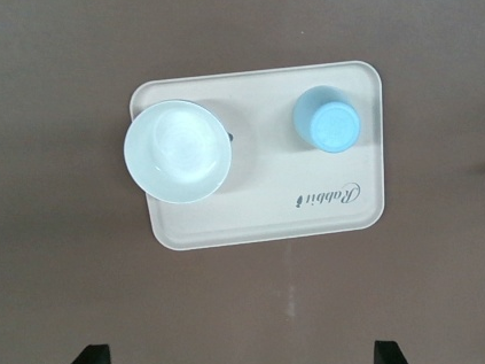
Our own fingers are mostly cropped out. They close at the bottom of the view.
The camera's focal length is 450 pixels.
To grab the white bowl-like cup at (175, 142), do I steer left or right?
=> left
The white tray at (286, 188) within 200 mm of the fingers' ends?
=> No.
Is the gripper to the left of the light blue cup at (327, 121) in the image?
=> Yes.
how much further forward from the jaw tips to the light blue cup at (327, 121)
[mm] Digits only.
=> 319
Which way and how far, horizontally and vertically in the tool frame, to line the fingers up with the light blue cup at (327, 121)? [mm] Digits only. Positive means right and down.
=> (67, -100)
